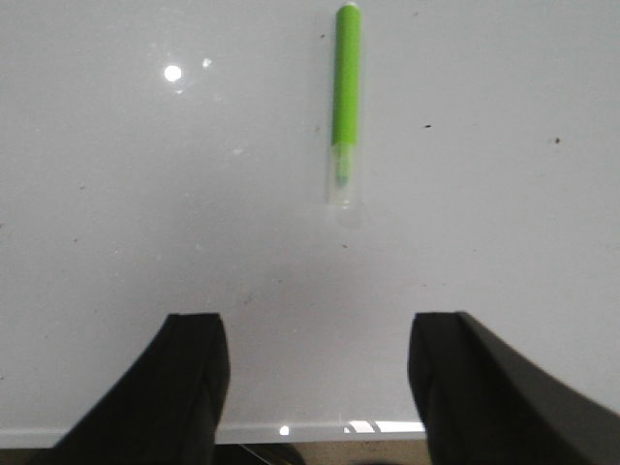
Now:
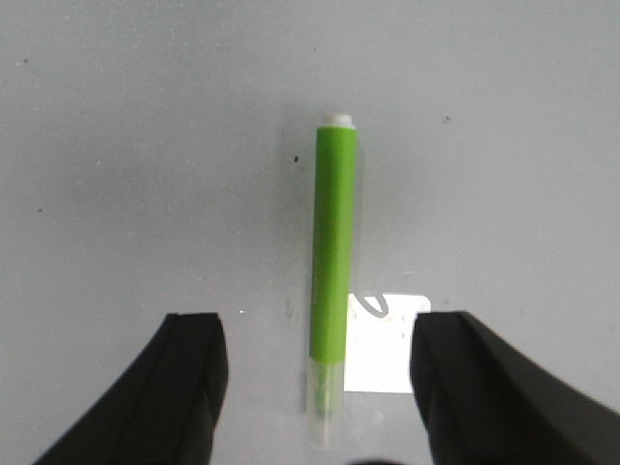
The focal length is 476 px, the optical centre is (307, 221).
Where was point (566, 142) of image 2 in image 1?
[490, 29]
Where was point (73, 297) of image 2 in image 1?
[172, 123]
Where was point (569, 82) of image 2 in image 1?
out of view
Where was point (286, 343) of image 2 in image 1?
[313, 153]
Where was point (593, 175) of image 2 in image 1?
[510, 48]
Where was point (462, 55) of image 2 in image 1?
out of view
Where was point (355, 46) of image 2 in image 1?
out of view
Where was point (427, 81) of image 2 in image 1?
out of view
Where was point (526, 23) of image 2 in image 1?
out of view
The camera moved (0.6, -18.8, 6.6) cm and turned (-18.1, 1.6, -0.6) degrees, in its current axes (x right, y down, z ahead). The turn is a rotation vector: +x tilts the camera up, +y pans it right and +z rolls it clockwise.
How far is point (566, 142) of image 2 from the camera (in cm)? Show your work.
Match in image 1: (490, 29)
Lens distortion: small
Corrected for the turn = (490, 29) rotated by (18.1, -1.6, 0.6) degrees = (514, -173)
Parallax in y = -173 - 142 = -315 px
Pixels from centre = -173 - 221 = -394 px
Depth = (focal length · move down - pixels from centre · move ahead) / parallax = (476 · (-18.8) - (-394) · 6.6) / (-315) = (-8948.8 - (-2600.4)) / (-315) = -6348.4 / (-315) = 20.2 cm
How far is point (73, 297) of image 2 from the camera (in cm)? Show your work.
Match in image 1: (172, 123)
Lens distortion: small
Corrected for the turn = (172, 123) rotated by (18.1, -1.6, 0.6) degrees = (141, -54)
Parallax in y = -54 - 297 = -351 px
Pixels from centre = -54 - 221 = -275 px
Depth = (focal length · move down - pixels from centre · move ahead) / parallax = (476 · (-18.8) - (-275) · 6.6) / (-351) = (-8948.8 - (-1815)) / (-351) = -7133.8 / (-351) = 20.3 cm
